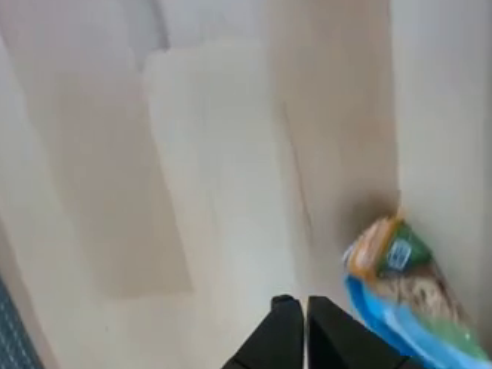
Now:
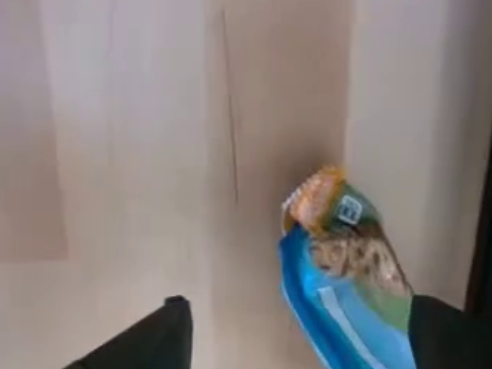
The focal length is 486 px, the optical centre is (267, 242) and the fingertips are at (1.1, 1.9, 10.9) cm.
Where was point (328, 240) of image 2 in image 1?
[381, 281]
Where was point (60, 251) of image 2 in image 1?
[187, 285]
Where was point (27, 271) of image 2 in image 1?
[168, 300]
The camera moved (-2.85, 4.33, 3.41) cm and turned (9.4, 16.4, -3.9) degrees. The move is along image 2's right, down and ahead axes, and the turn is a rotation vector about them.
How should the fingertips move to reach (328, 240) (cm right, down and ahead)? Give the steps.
Same point in image 1: (381, 281)
Lens distortion: small
Without the rotation = (381, 281) rotated by (-9.4, -16.4, 3.9) degrees = (235, 365)
Shift in y = 365 - 240 = 125 px
Pixels from centre = 365 - 242 = 123 px
Depth = (focal length · move down - pixels from centre · move ahead) / shift = (486 · 4.33 - 123 · 3.41) / 125 = (2104.38 - 419.43) / 125 = 1684.95 / 125 = 13.5 cm
Right of the camera = (x - centre x) · depth / focal length = (328 - 267) · 13.5 / 486 = 1.7 cm
Down from the camera = (y - centre y) · depth / focal length = (240 - 242) · 13.5 / 486 = -0.1 cm
From the fingertips = (right, down, depth) - fingertips = (1.7, -0.1, 13.5) - (1.1, 1.9, 10.9) = (0.6, -2.0, 2.6) cm
Would the fingertips close on that exact spot? no
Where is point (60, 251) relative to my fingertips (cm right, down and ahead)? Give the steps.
Same point in image 1: (187, 285)
Lens distortion: small
Without the rotation = (187, 285) rotated by (-9.4, -16.4, 3.9) degrees = (21, 365)
Shift in y = 365 - 251 = 114 px
Pixels from centre = 365 - 242 = 123 px
Depth = (focal length · move down - pixels from centre · move ahead) / shift = (486 · 4.33 - 123 · 3.41) / 114 = (2104.38 - 419.43) / 114 = 1684.95 / 114 = 14.8 cm
Right of the camera = (x - centre x) · depth / focal length = (60 - 267) · 14.8 / 486 = -6.3 cm
Down from the camera = (y - centre y) · depth / focal length = (251 - 242) · 14.8 / 486 = 0.3 cm
From the fingertips = (right, down, depth) - fingertips = (-6.3, 0.3, 14.8) - (1.1, 1.9, 10.9) = (-7.4, -1.6, 3.9) cm
Would the fingertips close on that exact spot? no
